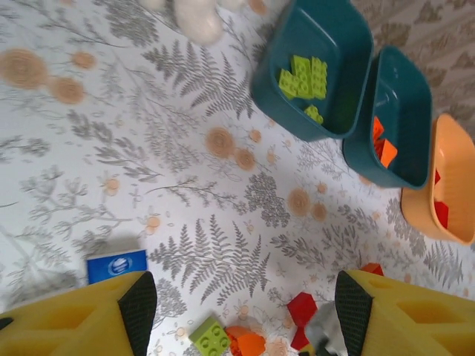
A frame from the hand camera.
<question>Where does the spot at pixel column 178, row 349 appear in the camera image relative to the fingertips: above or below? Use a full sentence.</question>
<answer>In the camera image, the spot at pixel column 178, row 349 is below the fingertips.</answer>
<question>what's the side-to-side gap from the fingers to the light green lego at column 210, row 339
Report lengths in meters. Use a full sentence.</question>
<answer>Lining my fingers up with the light green lego at column 210, row 339 takes a sideways move of 0.03 m to the left.</answer>
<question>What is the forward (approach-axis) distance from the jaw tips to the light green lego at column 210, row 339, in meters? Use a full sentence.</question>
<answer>In the pointing direction, the distance still to close between the jaws and the light green lego at column 210, row 339 is 0.13 m.</answer>
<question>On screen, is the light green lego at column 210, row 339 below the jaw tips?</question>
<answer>Yes.</answer>
